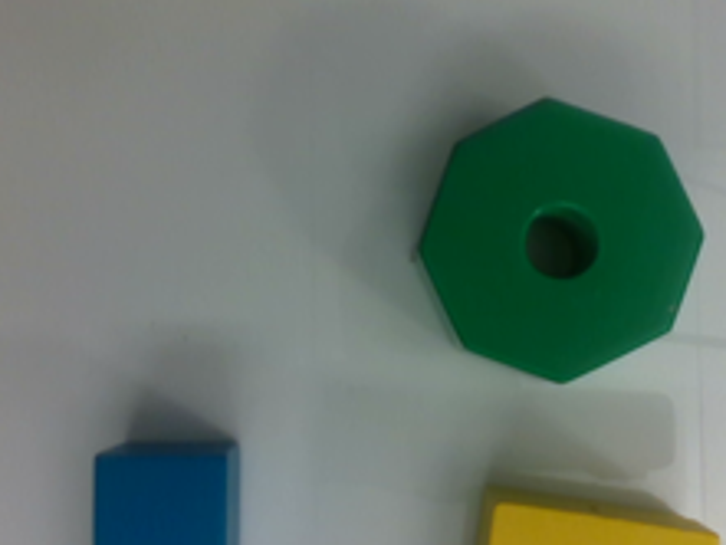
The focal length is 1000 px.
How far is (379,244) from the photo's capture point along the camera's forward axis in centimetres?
25.3

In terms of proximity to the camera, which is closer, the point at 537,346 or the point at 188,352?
the point at 537,346

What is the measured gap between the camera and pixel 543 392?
250 mm

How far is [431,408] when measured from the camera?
0.822ft

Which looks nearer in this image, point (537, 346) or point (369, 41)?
point (537, 346)

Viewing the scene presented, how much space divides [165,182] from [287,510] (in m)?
0.087

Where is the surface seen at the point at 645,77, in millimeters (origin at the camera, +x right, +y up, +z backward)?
(71, 49, -254)

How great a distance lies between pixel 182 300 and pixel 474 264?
3.02 inches

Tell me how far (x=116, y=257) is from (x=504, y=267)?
9.8 cm

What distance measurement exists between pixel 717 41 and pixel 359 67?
0.090 metres

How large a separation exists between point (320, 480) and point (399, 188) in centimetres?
7.6

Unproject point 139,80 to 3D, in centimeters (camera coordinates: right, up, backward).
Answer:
(-5.5, 4.8, -25.7)

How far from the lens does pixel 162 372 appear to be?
0.252 meters

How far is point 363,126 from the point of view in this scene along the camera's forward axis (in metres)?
0.255

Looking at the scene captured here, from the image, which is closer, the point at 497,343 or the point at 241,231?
the point at 497,343

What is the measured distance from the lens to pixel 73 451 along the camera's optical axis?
0.252 metres

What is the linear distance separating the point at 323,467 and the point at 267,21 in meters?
0.112

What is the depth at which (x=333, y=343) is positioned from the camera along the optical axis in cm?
25.2

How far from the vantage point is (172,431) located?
25.2 centimetres

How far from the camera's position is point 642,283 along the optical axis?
0.727 ft

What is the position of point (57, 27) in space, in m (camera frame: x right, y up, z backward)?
(-0.075, 0.060, -0.258)
